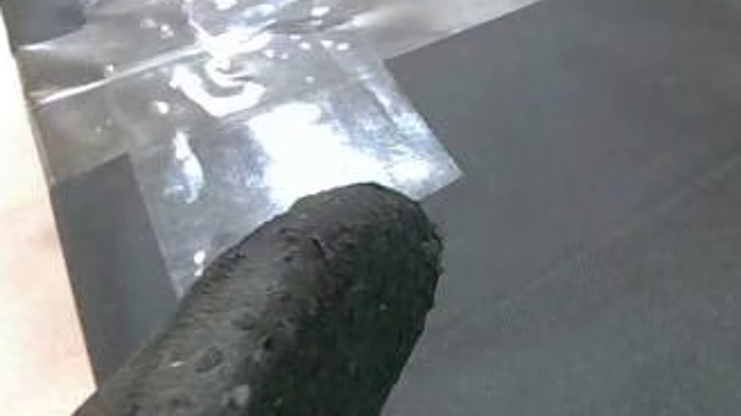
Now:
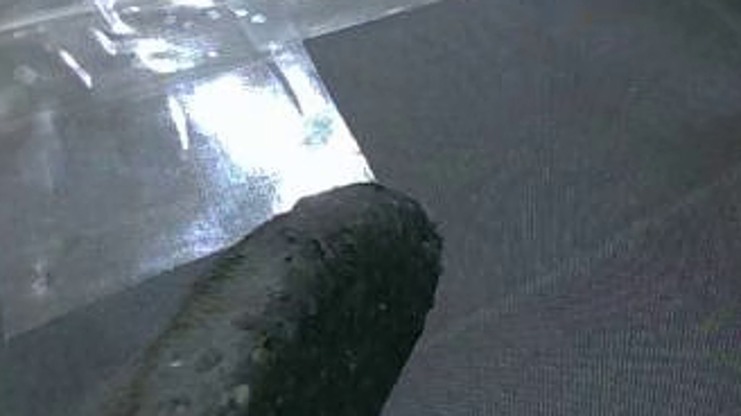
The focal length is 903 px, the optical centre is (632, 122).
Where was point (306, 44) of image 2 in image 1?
[387, 64]
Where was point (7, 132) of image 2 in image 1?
[153, 155]
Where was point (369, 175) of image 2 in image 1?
[455, 167]
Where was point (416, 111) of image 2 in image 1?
[487, 113]
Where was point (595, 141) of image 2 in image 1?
[641, 125]
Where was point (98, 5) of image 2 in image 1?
[206, 46]
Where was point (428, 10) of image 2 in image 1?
[486, 27]
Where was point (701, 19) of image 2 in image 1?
[722, 15]
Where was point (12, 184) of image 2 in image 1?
[163, 197]
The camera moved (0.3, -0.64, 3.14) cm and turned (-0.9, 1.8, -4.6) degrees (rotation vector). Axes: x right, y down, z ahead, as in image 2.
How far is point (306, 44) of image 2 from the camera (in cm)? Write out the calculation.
Match in image 1: (387, 64)
Lens distortion: small
Without the rotation = (387, 64) rotated by (0.9, -1.8, 4.6) degrees = (362, 28)
Shift in x = 362 - 306 = 56 px
Pixels from centre = 362 - 632 = -270 px
Depth = (focal length * move right - pixels from centre * move ahead) / shift = (903 * 0.3 - (-270) * 3.14) / 56 = (270.9 - (-847.8)) / 56 = 1118.7 / 56 = 20.0 cm
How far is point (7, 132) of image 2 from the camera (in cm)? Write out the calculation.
Match in image 1: (153, 155)
Lens distortion: too large to triangulate
Estimated depth ≈ 17.1 cm
